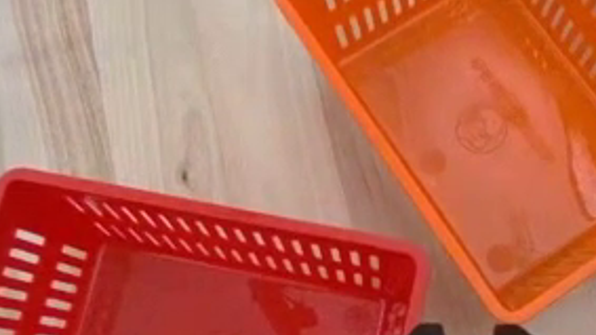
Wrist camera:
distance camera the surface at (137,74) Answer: Approximately 323mm.
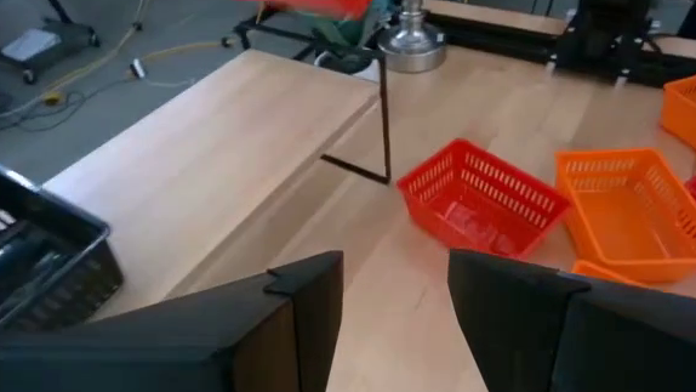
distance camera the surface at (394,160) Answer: Approximately 563mm.
